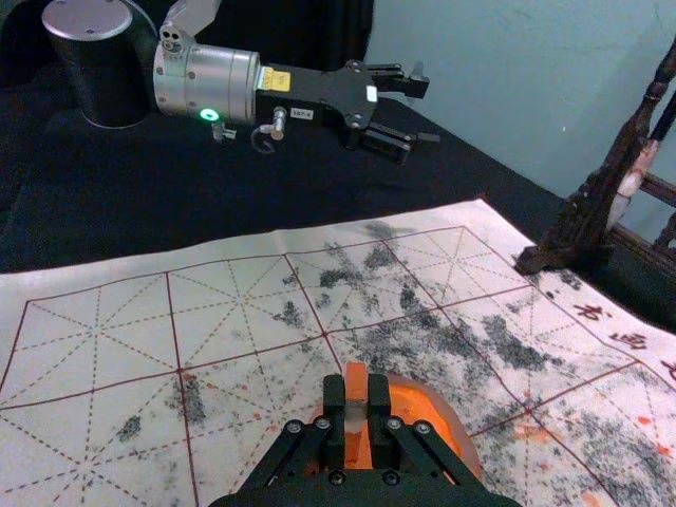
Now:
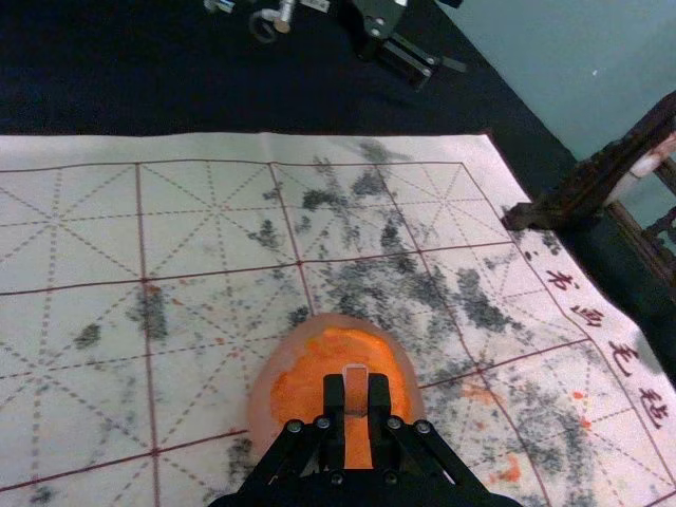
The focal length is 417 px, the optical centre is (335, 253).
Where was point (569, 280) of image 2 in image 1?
[599, 310]
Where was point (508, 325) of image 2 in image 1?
[547, 362]
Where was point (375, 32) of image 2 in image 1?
[355, 124]
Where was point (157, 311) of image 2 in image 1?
[194, 396]
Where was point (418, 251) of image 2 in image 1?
[439, 307]
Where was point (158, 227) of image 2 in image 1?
[189, 322]
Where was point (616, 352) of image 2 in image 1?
[671, 370]
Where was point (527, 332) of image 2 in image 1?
[569, 365]
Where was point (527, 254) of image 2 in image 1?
[549, 293]
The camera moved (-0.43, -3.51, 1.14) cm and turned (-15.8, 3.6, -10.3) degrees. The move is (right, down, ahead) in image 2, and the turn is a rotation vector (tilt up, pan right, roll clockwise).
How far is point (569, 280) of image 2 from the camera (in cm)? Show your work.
Same point in image 1: (599, 310)
Lens distortion: small
Without the rotation = (599, 310) rotated by (15.8, -3.6, 10.3) degrees = (557, 237)
Parallax in y = 237 - 280 = -43 px
Pixels from centre = 237 - 253 = -16 px
Depth = (focal length * move down - pixels from centre * move ahead) / parallax = (417 * (-3.51) - (-16) * 1.14) / (-43) = (-1463.67 - (-18.24)) / (-43) = -1445.43 / (-43) = 33.6 cm
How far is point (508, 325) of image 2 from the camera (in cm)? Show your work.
Same point in image 1: (547, 362)
Lens distortion: small
Without the rotation = (547, 362) rotated by (15.8, -3.6, 10.3) degrees = (496, 275)
Parallax in y = 275 - 325 = -50 px
Pixels from centre = 275 - 253 = 22 px
Depth = (focal length * move down - pixels from centre * move ahead) / parallax = (417 * (-3.51) - 22 * 1.14) / (-50) = (-1463.67 - 25.08) / (-50) = -1488.75 / (-50) = 29.8 cm
